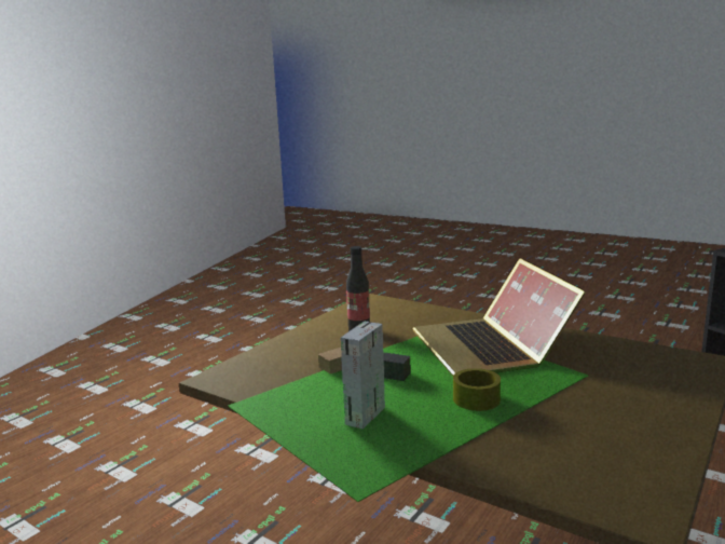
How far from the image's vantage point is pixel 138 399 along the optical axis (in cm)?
274.1

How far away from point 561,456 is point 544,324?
1.430 feet

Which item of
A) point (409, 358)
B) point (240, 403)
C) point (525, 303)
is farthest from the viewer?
point (525, 303)

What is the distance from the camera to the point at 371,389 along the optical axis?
1.194 meters

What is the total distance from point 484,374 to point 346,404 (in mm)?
307

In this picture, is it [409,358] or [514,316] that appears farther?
[514,316]

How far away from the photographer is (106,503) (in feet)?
6.681

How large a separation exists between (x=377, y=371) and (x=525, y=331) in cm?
47.2

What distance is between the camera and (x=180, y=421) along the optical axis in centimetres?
254.1

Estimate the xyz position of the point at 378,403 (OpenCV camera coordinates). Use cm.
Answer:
(3.1, 25.9, 122.5)

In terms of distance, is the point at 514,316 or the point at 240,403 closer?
the point at 240,403

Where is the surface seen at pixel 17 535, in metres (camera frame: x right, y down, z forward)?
(-1.049, 0.804, 1.899)

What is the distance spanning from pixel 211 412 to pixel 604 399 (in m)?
1.780

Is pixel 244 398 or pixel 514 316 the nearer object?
pixel 244 398

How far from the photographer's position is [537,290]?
153.4 cm

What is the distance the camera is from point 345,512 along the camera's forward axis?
194.5cm

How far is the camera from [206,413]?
8.509ft

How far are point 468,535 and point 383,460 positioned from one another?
0.910 m

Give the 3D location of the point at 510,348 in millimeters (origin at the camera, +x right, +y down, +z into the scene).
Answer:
(356, 183, 1488)

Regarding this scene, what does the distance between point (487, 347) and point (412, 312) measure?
347 mm

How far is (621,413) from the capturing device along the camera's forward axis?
1.200m

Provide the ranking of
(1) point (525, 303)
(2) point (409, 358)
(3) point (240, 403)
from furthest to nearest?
(1) point (525, 303) > (2) point (409, 358) > (3) point (240, 403)

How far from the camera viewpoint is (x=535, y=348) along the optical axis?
1.439m
